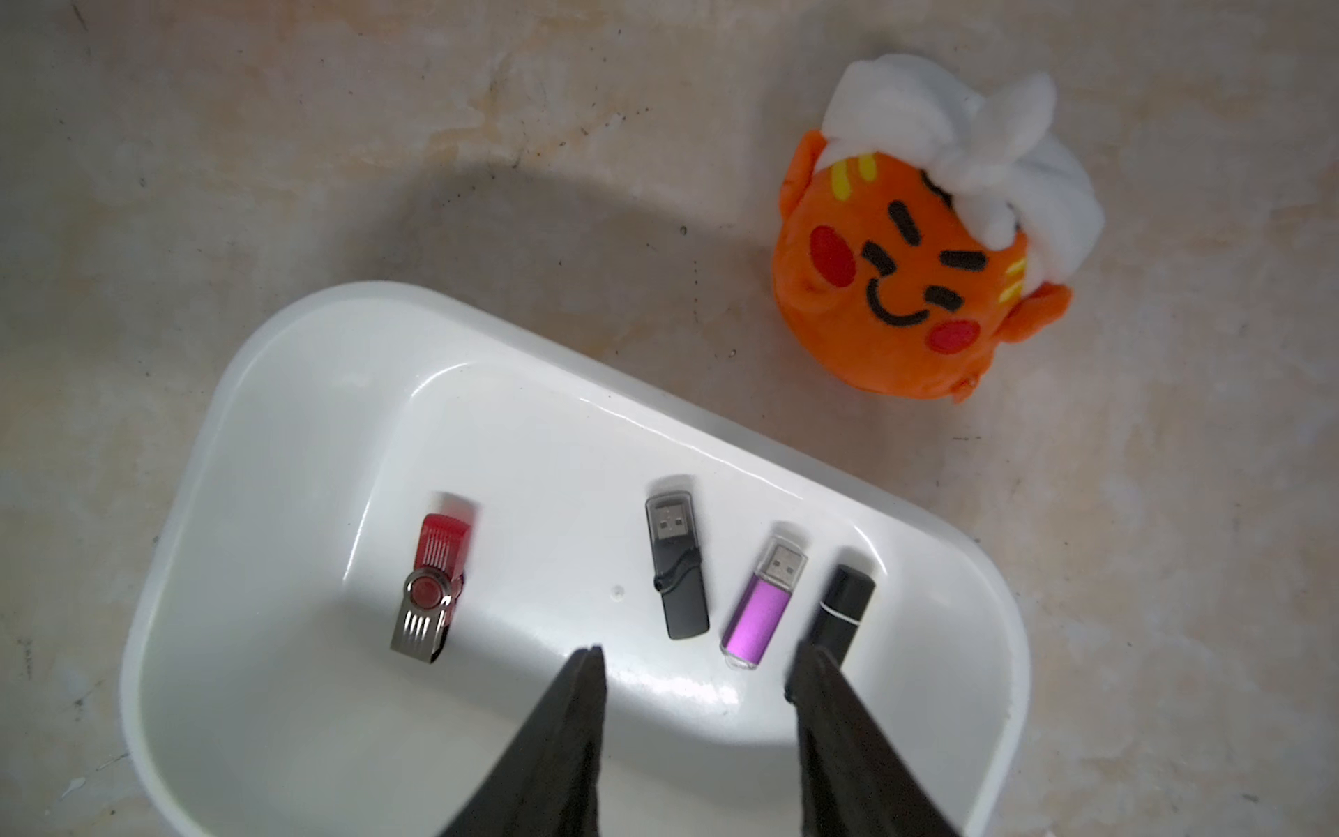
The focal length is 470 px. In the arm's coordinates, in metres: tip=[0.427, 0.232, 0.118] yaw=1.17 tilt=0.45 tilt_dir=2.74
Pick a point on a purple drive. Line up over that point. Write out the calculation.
Purple drive: at (755, 620)
Spot straight below the gripper: (683, 541)
Gap right in the picture ≈ 0.030 m
Gap up in the picture ≈ -0.031 m
Picture right, in the arm's axes = (cos(yaw), sin(yaw)) = (cos(1.17), sin(1.17)) = (0.390, 0.921)
Picture up, in the arm's axes = (-sin(yaw), cos(yaw)) = (-0.921, 0.390)
Move = gap right · picture right + gap up · picture up = 0.030 · (0.390, 0.921) + (-0.031) · (-0.921, 0.390) = (0.040, 0.016) m
New position = tip + move = (0.427, 0.232) + (0.040, 0.016) = (0.467, 0.248) m
Length of the move = √(0.040² + 0.016²) = 0.043 m
Lined up before the move (within 0.02 m)? 0.043 ≥ 0.02, so no
